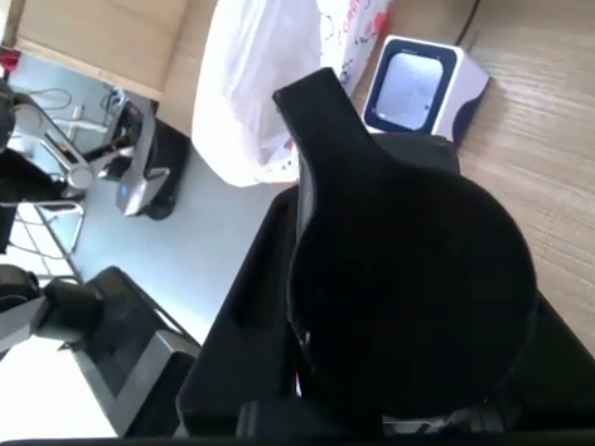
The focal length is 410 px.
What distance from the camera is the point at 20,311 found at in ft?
1.64

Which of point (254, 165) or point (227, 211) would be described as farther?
point (227, 211)

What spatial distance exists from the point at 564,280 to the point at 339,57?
31.2 cm

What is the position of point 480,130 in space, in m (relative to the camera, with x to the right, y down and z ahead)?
(0.181, -0.091, 0.392)

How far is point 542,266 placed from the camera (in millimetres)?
339

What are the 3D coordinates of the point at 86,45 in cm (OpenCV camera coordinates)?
(-37.3, -31.5, 76.2)

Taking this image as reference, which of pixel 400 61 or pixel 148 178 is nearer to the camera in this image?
pixel 400 61

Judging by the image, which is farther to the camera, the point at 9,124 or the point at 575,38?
the point at 9,124

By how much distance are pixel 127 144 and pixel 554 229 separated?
207.8cm

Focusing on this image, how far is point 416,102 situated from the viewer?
14.85 inches

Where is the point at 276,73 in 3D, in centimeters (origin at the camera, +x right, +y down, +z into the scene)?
(-2.8, -21.5, 59.5)

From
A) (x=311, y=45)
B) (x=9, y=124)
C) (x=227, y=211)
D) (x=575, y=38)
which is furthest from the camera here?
(x=227, y=211)

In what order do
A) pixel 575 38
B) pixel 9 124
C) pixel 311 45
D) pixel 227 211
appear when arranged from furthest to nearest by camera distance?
1. pixel 227 211
2. pixel 9 124
3. pixel 311 45
4. pixel 575 38

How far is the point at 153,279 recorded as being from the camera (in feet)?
7.26

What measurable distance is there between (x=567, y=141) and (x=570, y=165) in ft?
0.07

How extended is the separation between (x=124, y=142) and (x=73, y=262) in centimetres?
130.6

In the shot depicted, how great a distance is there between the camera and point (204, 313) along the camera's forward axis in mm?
1878

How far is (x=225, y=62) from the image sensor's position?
21.41 inches

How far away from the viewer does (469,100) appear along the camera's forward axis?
0.38 metres

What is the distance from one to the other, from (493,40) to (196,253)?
1.76 metres

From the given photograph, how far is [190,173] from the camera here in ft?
6.95

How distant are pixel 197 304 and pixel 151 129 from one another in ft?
2.71

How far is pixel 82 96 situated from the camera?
2.80 metres
